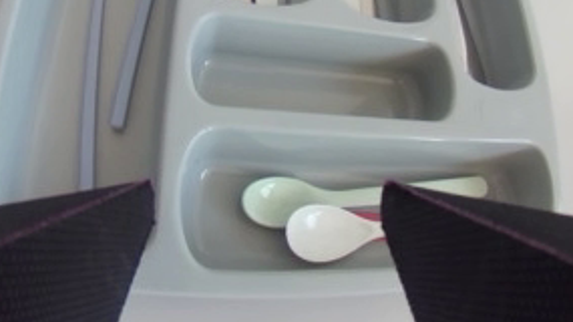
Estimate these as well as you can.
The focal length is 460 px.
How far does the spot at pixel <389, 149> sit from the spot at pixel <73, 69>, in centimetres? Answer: 16
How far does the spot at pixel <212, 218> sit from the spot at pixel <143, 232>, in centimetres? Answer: 10
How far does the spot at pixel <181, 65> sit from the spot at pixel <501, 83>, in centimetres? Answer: 19
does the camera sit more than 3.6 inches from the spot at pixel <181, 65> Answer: Yes
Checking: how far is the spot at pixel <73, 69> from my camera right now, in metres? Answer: 0.21
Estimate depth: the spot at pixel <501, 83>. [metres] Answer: 0.25
